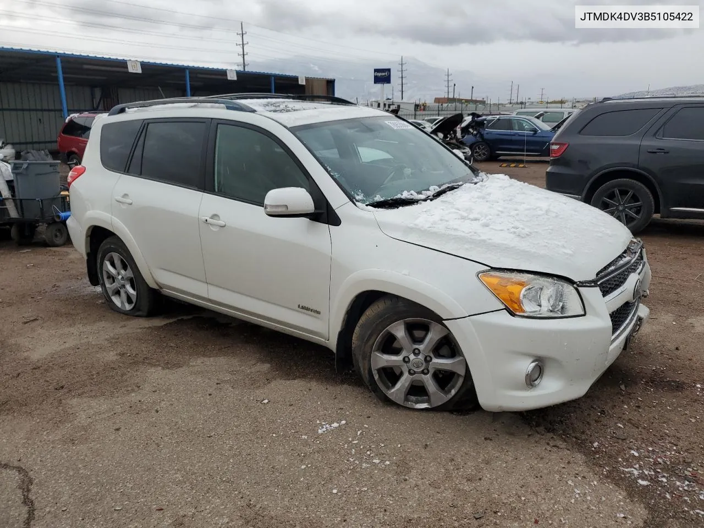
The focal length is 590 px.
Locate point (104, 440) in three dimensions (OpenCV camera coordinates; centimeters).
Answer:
(-131, 93, 309)

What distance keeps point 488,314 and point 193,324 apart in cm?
285

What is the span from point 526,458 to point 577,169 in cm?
584

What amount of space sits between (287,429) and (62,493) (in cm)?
109

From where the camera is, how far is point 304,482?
2.68m

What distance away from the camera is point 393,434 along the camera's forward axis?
9.93 ft

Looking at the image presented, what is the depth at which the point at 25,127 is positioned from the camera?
2819 cm

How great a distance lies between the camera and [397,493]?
8.45 feet

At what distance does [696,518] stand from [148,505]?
7.52ft

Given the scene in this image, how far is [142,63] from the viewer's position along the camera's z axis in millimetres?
23797

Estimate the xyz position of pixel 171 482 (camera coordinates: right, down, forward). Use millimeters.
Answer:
(-835, 1013, 2715)

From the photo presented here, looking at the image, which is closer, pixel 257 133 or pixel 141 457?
pixel 141 457

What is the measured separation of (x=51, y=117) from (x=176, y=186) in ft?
98.2

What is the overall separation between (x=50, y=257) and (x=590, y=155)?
23.4 feet

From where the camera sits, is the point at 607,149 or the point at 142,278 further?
the point at 607,149

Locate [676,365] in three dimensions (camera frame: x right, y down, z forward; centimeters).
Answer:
(210, 66, 379)

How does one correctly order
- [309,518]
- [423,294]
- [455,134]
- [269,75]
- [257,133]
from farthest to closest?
[269,75] > [455,134] > [257,133] > [423,294] > [309,518]

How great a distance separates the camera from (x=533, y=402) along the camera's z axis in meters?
2.83

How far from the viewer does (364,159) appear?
3.77 meters

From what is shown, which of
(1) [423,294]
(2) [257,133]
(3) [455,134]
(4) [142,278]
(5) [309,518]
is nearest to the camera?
(5) [309,518]

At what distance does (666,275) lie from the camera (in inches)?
235

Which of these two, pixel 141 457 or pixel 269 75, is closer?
pixel 141 457

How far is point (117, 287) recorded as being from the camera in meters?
5.02
